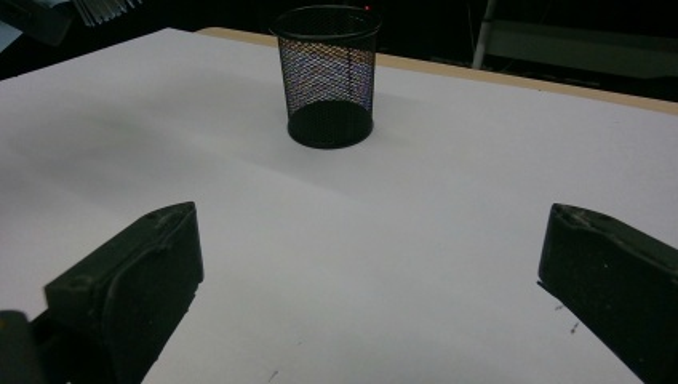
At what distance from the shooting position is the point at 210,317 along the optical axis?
0.19 m

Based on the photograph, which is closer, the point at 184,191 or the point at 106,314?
the point at 106,314

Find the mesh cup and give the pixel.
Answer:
[328,76]

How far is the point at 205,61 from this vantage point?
479mm

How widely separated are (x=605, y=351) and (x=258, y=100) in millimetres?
359

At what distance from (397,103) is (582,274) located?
1.049 feet

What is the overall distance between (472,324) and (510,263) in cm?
5.2

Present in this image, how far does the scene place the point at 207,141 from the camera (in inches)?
12.80

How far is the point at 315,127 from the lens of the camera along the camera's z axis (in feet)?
0.98

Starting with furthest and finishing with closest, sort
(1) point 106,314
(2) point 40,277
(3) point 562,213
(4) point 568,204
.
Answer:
(4) point 568,204, (2) point 40,277, (3) point 562,213, (1) point 106,314

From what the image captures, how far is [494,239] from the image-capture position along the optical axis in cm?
22.7

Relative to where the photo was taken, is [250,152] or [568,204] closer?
[568,204]

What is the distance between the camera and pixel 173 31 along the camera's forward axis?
0.59 m

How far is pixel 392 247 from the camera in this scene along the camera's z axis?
22.4 cm

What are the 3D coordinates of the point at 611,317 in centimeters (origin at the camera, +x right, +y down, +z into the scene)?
(5.5, 2.6, 7.0)

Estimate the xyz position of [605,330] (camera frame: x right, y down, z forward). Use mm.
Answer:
(56, 29, 72)

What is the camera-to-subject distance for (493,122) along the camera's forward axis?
33.8 cm

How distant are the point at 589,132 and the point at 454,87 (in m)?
0.14
